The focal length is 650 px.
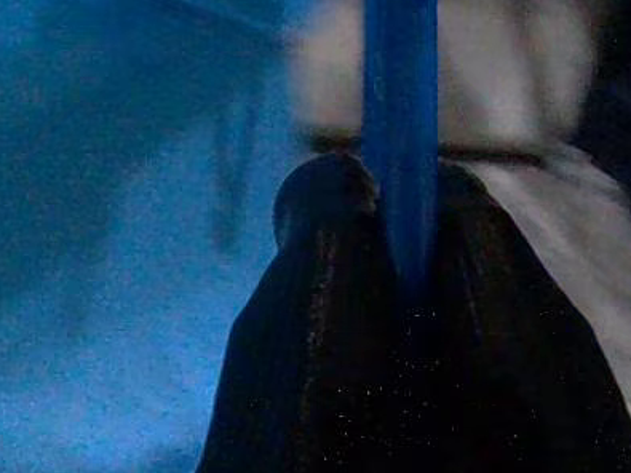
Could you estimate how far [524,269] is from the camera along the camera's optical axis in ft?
0.228

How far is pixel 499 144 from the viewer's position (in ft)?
2.753

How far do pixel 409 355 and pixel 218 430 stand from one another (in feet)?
0.071

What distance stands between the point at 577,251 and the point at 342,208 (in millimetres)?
808

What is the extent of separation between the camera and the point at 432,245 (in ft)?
0.236

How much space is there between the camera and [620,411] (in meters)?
0.062

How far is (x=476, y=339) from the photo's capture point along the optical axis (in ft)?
0.208

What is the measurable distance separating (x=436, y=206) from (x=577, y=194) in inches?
32.35

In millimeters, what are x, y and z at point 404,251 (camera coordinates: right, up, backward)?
(10, -2, -71)

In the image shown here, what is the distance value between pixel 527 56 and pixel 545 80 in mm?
43

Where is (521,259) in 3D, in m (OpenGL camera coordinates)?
(0.023, -0.002, -0.071)

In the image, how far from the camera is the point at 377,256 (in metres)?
0.070

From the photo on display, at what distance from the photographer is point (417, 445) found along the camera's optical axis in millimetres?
69

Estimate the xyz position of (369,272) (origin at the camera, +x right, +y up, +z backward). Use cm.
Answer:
(0.6, -0.4, -6.8)

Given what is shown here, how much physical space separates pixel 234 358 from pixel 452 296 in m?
0.023

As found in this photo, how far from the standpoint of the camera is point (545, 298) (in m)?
0.068

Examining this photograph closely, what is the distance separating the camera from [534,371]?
0.061 metres
